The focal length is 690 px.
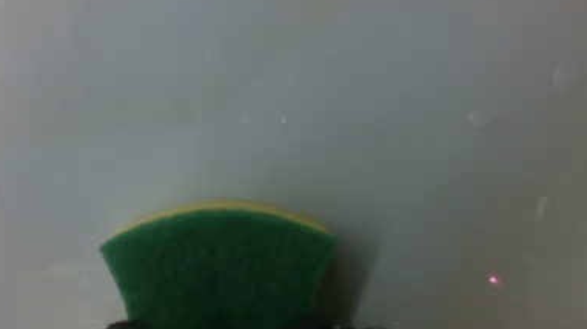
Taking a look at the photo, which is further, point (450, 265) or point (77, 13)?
point (450, 265)

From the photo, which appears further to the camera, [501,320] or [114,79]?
[501,320]

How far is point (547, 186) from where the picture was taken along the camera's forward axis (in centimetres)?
27.7

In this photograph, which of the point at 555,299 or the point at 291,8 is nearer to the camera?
the point at 291,8

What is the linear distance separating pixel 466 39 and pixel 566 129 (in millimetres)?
52

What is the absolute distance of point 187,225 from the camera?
187 millimetres

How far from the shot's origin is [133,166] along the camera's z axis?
25.9 centimetres

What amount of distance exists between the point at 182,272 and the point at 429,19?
144 millimetres

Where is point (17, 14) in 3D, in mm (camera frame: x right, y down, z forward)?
(-102, -56, 249)

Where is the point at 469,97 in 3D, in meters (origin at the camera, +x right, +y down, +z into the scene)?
(0.066, -0.026, 0.271)

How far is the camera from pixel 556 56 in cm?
27.3

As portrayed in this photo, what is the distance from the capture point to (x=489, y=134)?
273 millimetres

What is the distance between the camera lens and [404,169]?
270 millimetres

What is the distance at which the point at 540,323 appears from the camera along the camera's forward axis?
28.1cm

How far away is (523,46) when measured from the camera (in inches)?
10.69

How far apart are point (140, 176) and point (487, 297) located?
0.461ft

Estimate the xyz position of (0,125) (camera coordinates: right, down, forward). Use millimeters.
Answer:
(-109, -15, 251)

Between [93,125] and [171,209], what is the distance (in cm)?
4.4

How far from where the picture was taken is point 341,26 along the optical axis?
263 millimetres

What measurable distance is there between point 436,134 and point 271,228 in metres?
0.105

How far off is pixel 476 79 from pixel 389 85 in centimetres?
3.3
